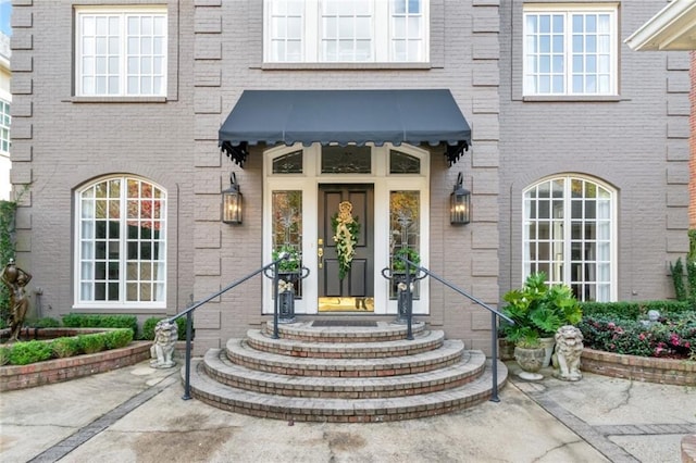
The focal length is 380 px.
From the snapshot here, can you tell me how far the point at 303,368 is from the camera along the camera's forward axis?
15.2ft

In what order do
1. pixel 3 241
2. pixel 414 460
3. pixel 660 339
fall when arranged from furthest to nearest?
pixel 3 241 → pixel 660 339 → pixel 414 460

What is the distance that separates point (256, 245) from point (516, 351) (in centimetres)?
417

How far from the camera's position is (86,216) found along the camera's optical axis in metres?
7.15

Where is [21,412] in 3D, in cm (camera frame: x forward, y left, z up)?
(427, 363, -201)

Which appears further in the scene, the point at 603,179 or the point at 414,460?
the point at 603,179

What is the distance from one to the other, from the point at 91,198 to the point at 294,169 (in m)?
4.04

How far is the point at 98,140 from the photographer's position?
705cm

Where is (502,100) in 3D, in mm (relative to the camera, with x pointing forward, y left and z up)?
(7105, -2863, 2421)

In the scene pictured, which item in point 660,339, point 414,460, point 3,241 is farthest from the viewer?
point 3,241

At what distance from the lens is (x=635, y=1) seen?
7043 mm

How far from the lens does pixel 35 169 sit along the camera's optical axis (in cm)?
705

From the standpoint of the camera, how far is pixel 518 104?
23.3 ft

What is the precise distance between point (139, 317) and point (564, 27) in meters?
9.52

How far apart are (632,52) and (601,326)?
200 inches

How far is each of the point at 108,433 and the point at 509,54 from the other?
8194 millimetres

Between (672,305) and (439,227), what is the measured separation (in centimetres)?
449

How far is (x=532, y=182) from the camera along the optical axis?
23.3 ft

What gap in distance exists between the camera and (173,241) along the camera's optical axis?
280 inches

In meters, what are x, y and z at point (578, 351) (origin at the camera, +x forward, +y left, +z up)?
(5.25, -3.14, -1.64)

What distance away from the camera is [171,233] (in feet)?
23.3

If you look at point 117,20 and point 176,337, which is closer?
point 176,337
